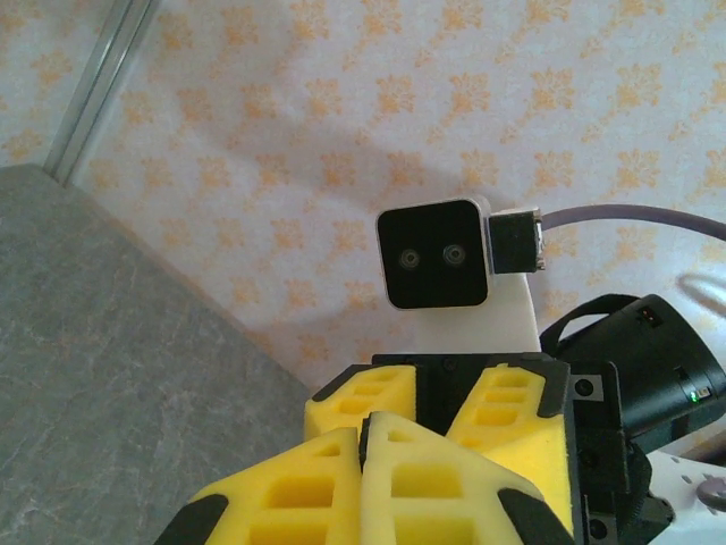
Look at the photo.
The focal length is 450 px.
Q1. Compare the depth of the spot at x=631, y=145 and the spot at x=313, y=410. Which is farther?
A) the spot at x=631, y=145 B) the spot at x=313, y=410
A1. A

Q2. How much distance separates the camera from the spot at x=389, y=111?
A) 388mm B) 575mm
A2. B

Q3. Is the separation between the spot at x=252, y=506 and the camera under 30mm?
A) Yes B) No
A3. B

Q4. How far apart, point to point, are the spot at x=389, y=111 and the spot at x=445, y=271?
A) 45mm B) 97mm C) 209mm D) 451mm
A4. D

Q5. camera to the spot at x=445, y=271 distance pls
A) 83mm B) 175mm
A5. B

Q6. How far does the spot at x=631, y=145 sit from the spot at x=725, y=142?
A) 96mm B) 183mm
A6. A

